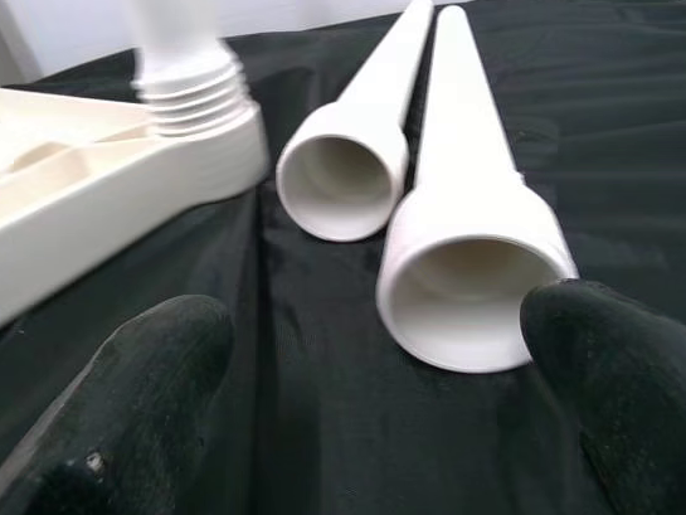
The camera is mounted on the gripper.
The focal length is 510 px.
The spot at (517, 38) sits 406 millimetres from the camera.
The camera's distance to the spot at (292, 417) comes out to 130 millimetres.
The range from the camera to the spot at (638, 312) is 77 millimetres.
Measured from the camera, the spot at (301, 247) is 199 millimetres away.
